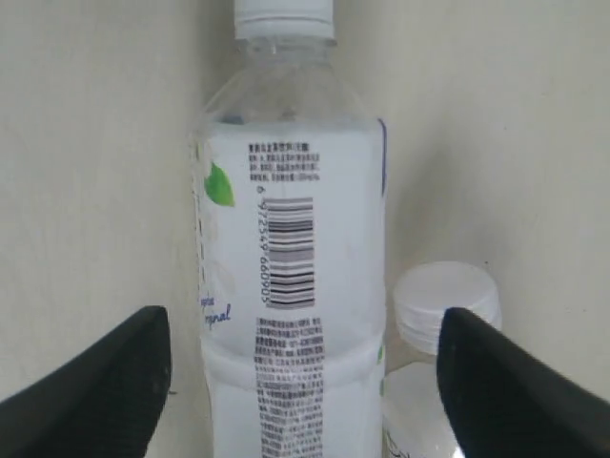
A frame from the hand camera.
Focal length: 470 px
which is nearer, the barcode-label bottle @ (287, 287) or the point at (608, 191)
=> barcode-label bottle @ (287, 287)
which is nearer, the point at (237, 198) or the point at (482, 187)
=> point at (237, 198)
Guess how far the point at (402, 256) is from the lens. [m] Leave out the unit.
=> 0.220
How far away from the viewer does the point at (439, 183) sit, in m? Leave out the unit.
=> 0.219
